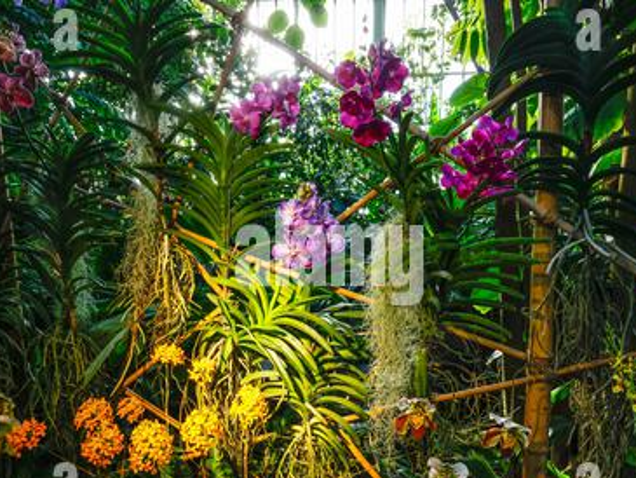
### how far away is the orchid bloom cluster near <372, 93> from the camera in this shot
259 cm

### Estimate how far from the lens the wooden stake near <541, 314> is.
264 cm

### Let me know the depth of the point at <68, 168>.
277 cm

